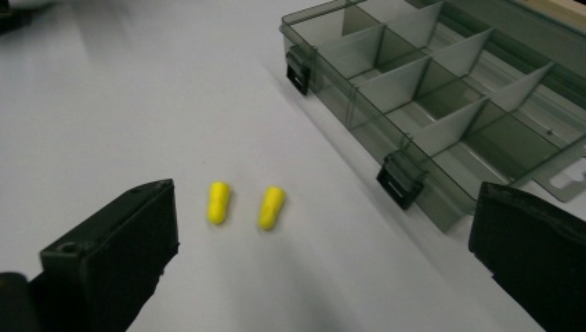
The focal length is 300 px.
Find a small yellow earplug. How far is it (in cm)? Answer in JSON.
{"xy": [274, 201], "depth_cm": 17.8}
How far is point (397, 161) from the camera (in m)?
0.170
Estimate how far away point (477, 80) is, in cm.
24.9
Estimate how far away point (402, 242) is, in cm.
17.0
